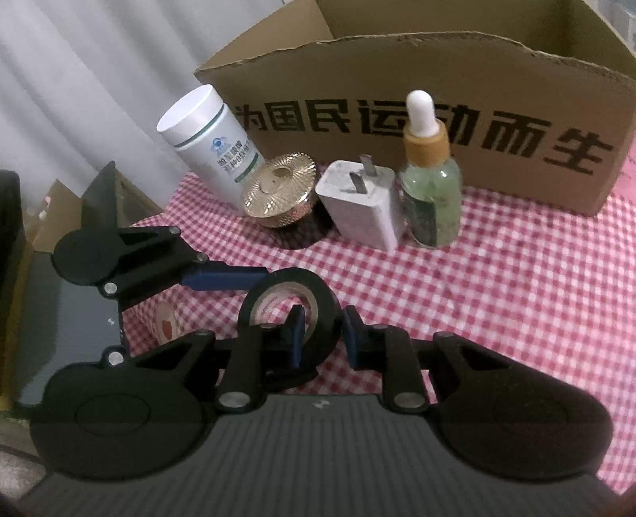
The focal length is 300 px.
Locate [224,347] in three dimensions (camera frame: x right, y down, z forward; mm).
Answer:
(-32, 31, 88)

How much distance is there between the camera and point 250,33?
25.2cm

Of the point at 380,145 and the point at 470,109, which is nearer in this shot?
the point at 470,109

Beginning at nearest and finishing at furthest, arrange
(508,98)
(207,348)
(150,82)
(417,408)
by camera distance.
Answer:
(417,408) → (207,348) → (508,98) → (150,82)

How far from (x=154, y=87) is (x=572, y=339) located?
1294 mm

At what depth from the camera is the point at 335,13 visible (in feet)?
0.993

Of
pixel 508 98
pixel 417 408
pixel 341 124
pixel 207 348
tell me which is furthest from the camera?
pixel 341 124

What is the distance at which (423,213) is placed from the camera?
162 millimetres

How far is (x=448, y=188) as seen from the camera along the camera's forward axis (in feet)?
0.476

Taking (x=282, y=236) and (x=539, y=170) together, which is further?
(x=282, y=236)

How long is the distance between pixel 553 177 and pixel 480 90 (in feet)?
0.248

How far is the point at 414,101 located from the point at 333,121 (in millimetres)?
102

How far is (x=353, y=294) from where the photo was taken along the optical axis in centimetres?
19.5

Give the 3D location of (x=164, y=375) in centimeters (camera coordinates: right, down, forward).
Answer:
(-3.9, 3.0, 6.1)

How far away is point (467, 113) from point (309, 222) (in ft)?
0.413

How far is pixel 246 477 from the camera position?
0.036 m

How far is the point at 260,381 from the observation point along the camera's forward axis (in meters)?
0.067

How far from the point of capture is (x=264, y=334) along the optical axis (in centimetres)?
9.6

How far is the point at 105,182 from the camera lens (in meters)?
0.684

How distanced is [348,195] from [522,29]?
294 millimetres

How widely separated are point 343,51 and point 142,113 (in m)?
1.105

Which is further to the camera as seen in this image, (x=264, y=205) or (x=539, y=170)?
(x=264, y=205)

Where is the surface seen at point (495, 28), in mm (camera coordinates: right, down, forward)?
(191, -249, 223)
